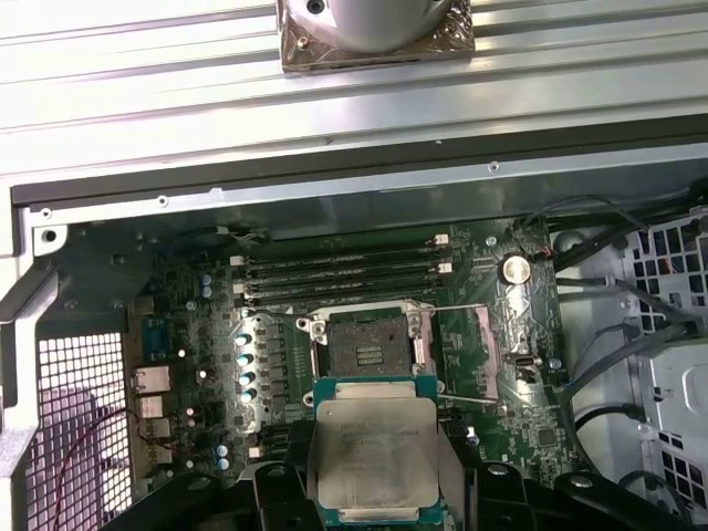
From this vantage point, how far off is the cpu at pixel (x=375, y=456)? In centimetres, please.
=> The estimated depth of the cpu at pixel (x=375, y=456) from the camera is 15.5 centimetres.
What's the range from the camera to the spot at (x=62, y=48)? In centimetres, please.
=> From where the picture was taken, the spot at (x=62, y=48) is about 36.3 centimetres away.
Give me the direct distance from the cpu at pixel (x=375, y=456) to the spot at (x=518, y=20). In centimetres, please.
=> A straight line from the cpu at pixel (x=375, y=456) to the spot at (x=518, y=20) would be 36.5 centimetres long.
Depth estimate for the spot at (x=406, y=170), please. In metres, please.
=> The depth of the spot at (x=406, y=170) is 0.181 metres.
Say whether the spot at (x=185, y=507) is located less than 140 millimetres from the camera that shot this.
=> Yes.
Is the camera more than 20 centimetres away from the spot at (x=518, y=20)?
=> Yes.
